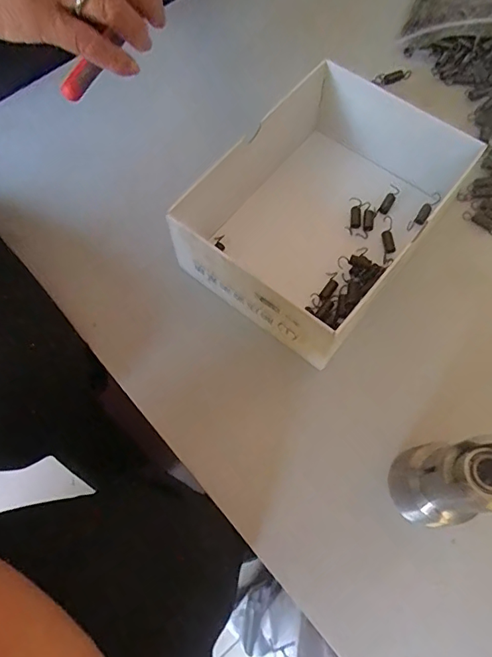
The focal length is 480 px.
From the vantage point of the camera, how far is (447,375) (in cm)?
33.0

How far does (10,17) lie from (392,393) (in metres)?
0.324

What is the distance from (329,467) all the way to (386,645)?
0.104 meters

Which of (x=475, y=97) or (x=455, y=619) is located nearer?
(x=455, y=619)

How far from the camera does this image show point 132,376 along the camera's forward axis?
34.2 centimetres

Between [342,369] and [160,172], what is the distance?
0.842 feet

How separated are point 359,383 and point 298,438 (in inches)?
2.28

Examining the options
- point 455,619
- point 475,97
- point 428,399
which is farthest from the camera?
point 475,97

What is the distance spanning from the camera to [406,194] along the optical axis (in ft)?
1.243

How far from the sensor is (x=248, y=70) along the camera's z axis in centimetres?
46.2

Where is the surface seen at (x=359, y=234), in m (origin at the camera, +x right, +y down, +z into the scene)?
(0.088, -0.073, 0.373)

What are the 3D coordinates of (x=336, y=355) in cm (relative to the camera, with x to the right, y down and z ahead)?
(6.4, 1.9, 34.2)

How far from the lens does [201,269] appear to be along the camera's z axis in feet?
1.097

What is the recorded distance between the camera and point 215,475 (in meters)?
0.325

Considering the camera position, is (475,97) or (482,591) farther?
(475,97)

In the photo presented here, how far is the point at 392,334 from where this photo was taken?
34.0 cm

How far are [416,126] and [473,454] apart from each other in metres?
0.238

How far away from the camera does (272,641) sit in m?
0.564

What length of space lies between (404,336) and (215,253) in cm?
14.4

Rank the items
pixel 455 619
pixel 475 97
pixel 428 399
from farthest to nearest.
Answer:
pixel 475 97 > pixel 428 399 > pixel 455 619

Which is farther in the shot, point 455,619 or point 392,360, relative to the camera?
point 392,360

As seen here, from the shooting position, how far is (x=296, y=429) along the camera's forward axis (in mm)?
335

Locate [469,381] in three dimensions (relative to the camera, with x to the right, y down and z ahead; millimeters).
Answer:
(151, 36, 326)
